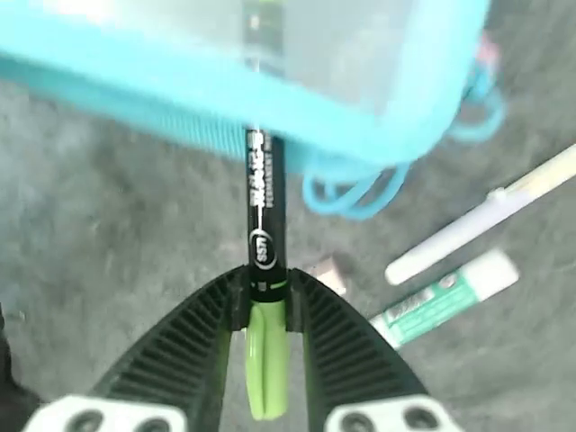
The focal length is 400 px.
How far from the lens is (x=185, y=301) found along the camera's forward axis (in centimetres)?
11.1

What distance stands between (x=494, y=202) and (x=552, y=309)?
0.08 meters

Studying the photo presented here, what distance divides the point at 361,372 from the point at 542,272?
17.6 cm

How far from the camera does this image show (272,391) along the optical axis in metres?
0.14

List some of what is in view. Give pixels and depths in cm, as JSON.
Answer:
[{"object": "white pen", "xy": [486, 217], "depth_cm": 20.0}, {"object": "marker", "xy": [259, 199], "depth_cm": 12.2}, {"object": "green-and-white glue stick", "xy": [445, 292], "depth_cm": 21.4}]

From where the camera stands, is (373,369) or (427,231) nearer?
(373,369)

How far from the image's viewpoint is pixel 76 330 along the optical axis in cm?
23.6

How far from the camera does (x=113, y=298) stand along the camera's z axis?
0.23 meters

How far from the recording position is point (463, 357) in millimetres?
240

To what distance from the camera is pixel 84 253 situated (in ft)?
0.71

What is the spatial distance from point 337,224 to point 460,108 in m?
0.08

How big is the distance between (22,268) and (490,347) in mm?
267

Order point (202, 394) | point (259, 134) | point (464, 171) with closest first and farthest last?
1. point (202, 394)
2. point (259, 134)
3. point (464, 171)

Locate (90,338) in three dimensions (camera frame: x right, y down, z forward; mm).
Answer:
(-120, 71, 238)

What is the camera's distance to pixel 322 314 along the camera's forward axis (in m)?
0.11

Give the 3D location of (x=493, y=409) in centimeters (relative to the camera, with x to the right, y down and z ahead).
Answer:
(12.4, 12.1, 25.5)

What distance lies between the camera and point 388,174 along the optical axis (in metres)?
0.20

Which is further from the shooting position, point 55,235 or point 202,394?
point 55,235
